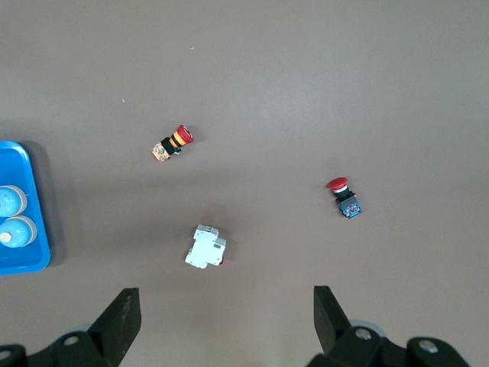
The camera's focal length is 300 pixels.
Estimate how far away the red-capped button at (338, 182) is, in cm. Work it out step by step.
Actual size ≈ 3.6 cm
Edge pixels: (330, 187), (347, 179)
Size in pixels = √((347 − 330)² + (187 − 179)²) = 19 px
Depth = focal length × actual size / size in pixels = 300 × 3.6 / 19 = 56.8 cm
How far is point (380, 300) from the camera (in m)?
0.649
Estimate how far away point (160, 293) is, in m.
0.640
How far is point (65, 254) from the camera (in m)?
0.622
